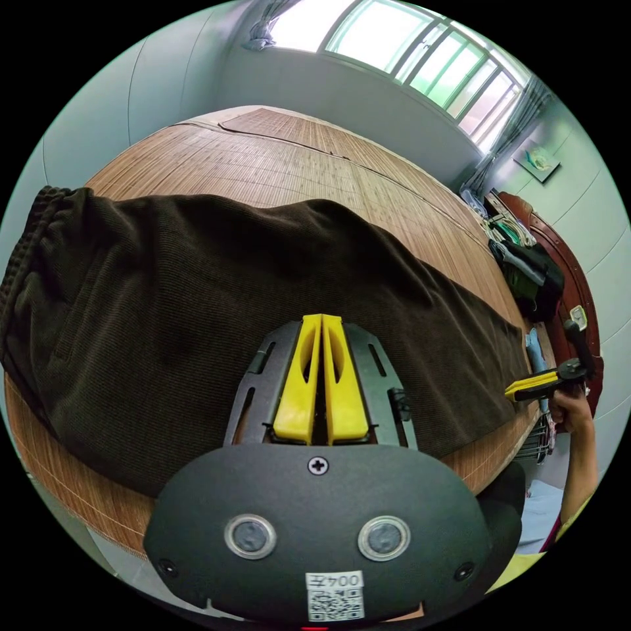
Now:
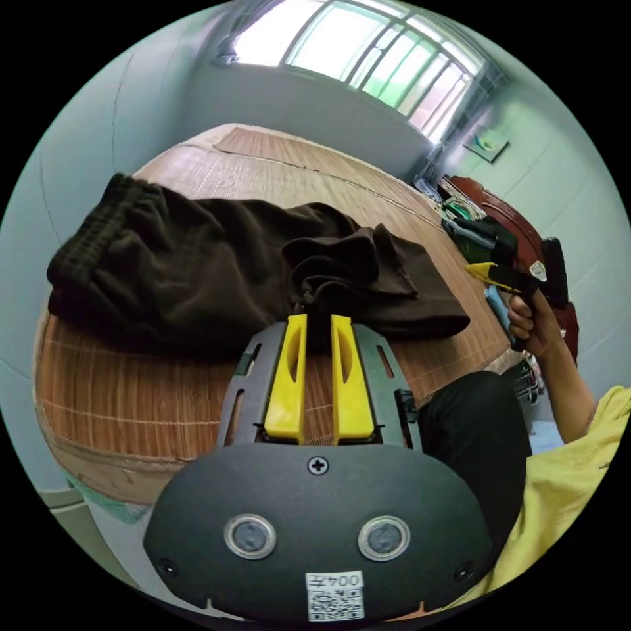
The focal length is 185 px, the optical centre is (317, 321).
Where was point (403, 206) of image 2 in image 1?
[451, 217]
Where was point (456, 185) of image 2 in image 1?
[504, 202]
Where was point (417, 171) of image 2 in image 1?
[464, 180]
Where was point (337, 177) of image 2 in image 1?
[372, 170]
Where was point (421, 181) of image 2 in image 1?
[467, 192]
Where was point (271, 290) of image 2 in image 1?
[182, 386]
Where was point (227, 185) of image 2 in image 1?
[207, 170]
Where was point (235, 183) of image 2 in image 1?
[220, 167]
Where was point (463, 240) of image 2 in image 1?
[512, 270]
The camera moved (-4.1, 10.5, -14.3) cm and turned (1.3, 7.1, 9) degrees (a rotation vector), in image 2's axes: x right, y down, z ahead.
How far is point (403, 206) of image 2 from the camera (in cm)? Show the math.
Match in image 1: (451, 217)
Lens distortion: too large to triangulate
Depth by eye: about 81.5 cm
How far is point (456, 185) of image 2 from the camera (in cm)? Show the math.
Match in image 1: (504, 202)
Lens distortion: too large to triangulate
Depth by eye: about 149.1 cm
